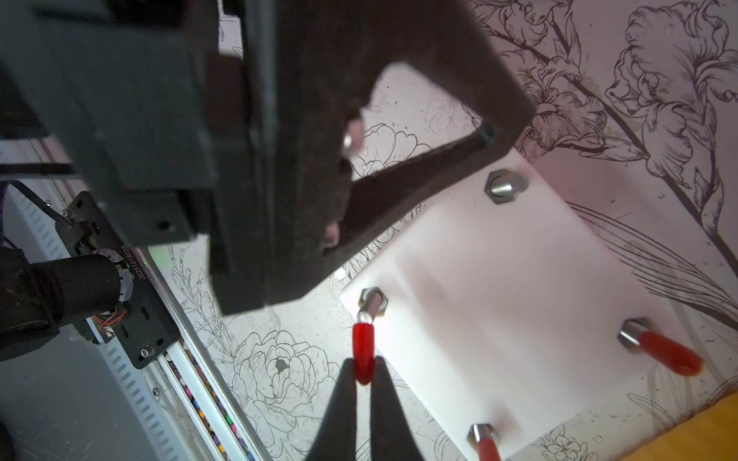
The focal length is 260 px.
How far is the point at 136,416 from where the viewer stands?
1.043 feet

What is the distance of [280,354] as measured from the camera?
0.272 m

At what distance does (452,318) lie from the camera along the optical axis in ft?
0.405

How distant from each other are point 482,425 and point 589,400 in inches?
1.83

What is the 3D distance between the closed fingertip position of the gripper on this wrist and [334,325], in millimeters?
168

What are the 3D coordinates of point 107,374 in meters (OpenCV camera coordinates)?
(-0.318, 0.173, 0.324)

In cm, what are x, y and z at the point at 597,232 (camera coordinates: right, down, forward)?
(18.4, 0.5, 20.2)

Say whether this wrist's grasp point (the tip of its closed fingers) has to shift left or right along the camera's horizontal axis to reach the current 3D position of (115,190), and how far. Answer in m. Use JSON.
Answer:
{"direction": "left", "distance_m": 0.044}

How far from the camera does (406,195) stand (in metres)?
0.066

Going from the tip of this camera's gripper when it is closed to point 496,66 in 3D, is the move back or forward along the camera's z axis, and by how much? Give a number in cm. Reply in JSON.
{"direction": "back", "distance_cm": 4.7}

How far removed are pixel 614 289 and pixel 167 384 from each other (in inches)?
16.31

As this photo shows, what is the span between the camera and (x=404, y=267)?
0.127 meters

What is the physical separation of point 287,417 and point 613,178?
36.0 centimetres

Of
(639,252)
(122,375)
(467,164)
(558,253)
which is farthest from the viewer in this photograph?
(122,375)

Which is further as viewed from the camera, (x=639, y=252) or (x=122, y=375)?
(x=122, y=375)

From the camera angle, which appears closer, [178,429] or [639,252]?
[639,252]

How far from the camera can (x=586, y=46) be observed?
196 millimetres

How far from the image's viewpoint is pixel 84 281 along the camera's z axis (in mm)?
263

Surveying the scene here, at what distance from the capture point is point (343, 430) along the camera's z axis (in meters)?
0.063

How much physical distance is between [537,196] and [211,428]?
1.263ft

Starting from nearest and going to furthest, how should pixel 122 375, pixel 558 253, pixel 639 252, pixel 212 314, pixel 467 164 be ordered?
pixel 467 164 → pixel 558 253 → pixel 639 252 → pixel 212 314 → pixel 122 375

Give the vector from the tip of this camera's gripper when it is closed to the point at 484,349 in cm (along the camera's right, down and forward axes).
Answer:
(5.6, 0.3, 2.6)

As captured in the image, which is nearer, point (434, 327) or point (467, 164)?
point (467, 164)

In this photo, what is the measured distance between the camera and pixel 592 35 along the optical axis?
0.194m

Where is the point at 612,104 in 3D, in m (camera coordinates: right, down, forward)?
(0.189, -0.085, 0.195)

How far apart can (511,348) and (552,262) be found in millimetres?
41

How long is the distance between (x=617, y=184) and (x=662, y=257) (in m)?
0.060
